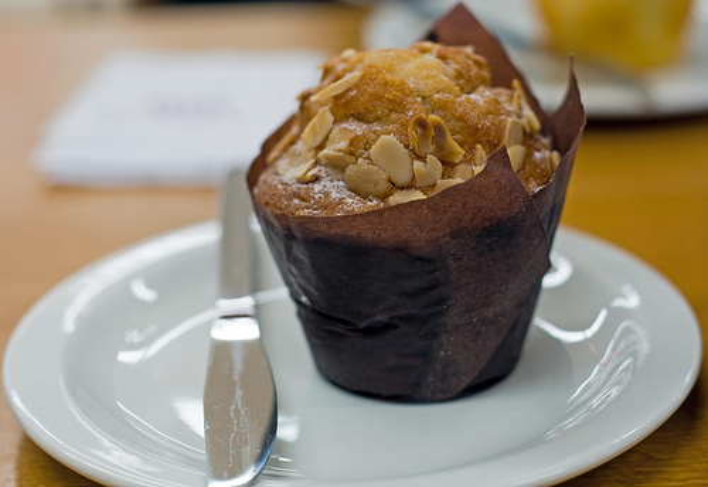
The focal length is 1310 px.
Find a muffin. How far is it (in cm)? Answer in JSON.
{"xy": [418, 211], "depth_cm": 31.8}
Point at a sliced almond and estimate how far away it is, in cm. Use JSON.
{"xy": [392, 159], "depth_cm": 33.1}
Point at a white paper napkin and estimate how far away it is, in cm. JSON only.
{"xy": [173, 116], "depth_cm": 64.0}
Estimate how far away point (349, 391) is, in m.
0.36
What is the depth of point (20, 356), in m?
0.35
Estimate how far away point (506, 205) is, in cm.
32.3
